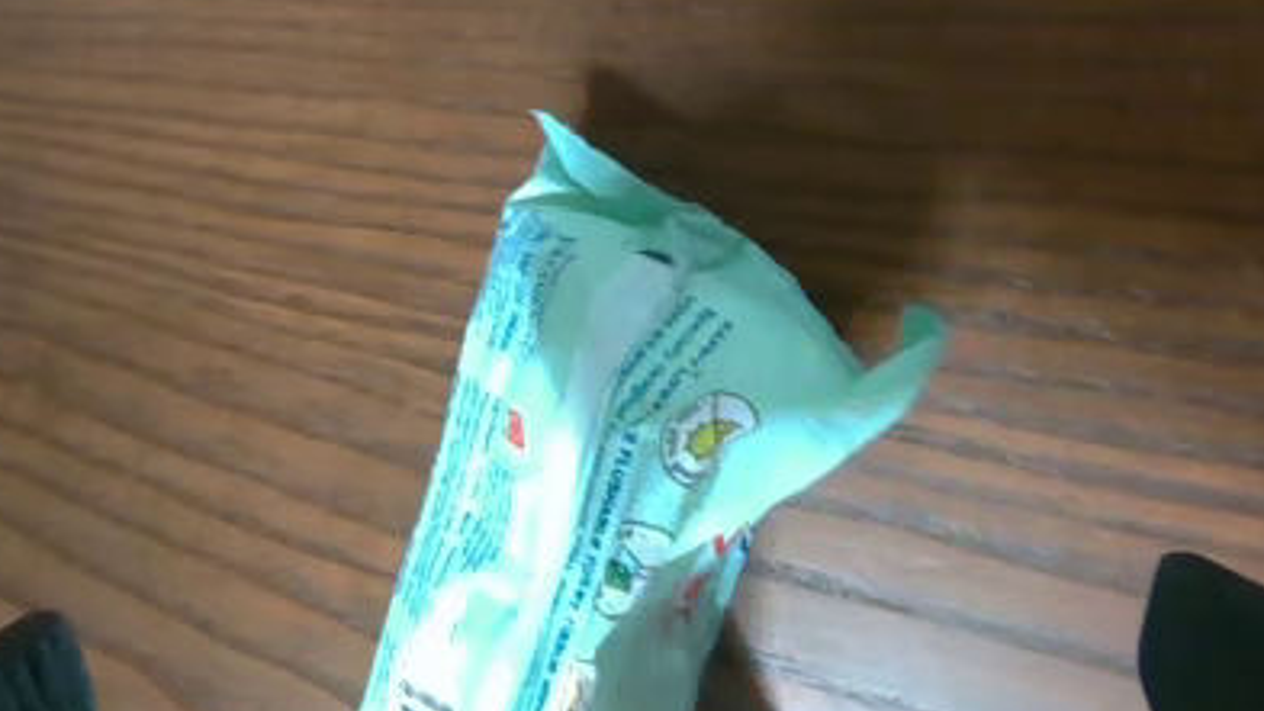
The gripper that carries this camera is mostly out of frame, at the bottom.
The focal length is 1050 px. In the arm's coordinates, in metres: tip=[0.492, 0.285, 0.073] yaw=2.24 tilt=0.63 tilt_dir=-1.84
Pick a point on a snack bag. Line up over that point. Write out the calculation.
Snack bag: pixel (664, 387)
Going straight down, the gripper lands at: (782, 545)
Offset right in the picture ≈ -0.004 m
Offset up in the picture ≈ 0.026 m
Picture right, in the arm's axes = (cos(yaw), sin(yaw)) = (cos(2.24), sin(2.24)) = (-0.620, 0.784)
Picture up, in the arm's axes = (-sin(yaw), cos(yaw)) = (-0.784, -0.620)
Move = offset right × picture right + offset up × picture up = -0.004 × (-0.620, 0.784) + 0.026 × (-0.784, -0.620) = (-0.018, -0.019) m
Goal = tip + move = (0.492, 0.285) + (-0.018, -0.019) = (0.474, 0.266) m
Distance to move = √((-0.018)² + (-0.019)²) = 0.026 m
Lined up to begin with (within 0.02 m)? 0.026 ≥ 0.02, so no
